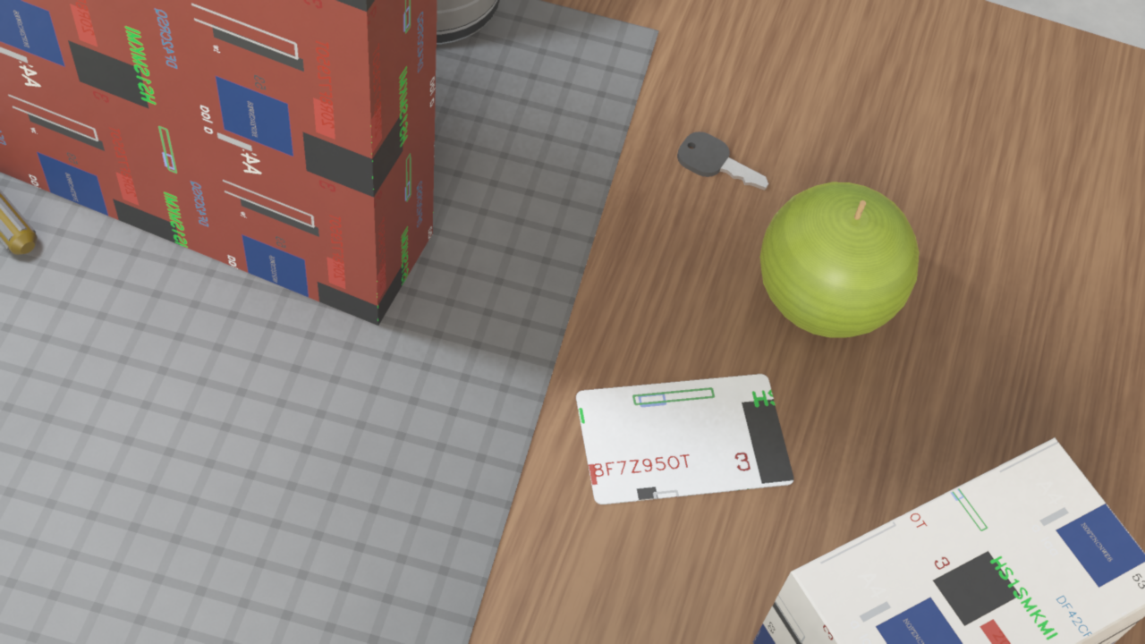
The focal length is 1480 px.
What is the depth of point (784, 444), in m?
0.634
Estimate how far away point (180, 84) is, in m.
0.560
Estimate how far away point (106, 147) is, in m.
0.617
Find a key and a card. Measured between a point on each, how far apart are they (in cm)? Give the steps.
Key: at (715, 160), depth: about 71.2 cm
Card: at (682, 438), depth: about 63.2 cm
Offset across the image: about 12.9 cm
Depth offset = 71.2 - 63.2 = 8.0 cm
Distance = sqrt(offset across the image^2 + depth offset^2) = sqrt(12.9^2 + 8.0^2) = 15.2 cm
